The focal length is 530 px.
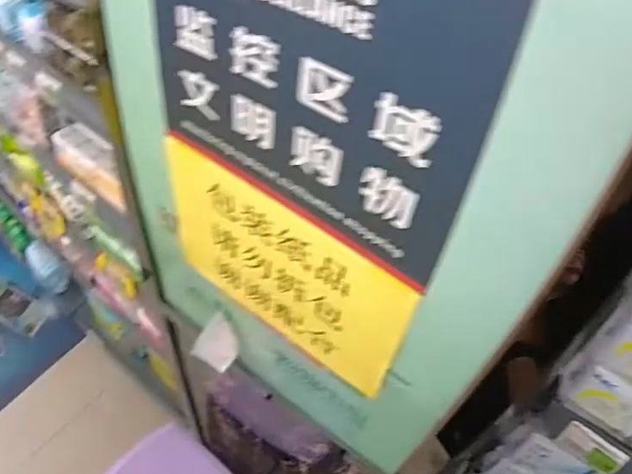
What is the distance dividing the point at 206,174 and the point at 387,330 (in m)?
0.227

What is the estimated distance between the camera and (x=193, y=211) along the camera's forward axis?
55.2 centimetres

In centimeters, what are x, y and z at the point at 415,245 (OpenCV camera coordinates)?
(7.3, 0.7, 38.1)

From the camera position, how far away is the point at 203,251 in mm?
592

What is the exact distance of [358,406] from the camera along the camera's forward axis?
589 millimetres

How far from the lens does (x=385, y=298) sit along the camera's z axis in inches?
17.10

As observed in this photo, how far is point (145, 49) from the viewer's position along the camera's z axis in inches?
17.41

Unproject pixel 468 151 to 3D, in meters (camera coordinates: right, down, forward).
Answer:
(0.091, -0.051, 0.303)

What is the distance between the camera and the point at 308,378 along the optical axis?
24.72 inches

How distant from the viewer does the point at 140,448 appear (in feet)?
3.287

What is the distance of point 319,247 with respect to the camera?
18.07 inches

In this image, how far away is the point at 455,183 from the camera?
1.062 ft

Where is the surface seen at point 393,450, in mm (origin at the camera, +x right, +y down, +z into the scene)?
(97, 262, 603)
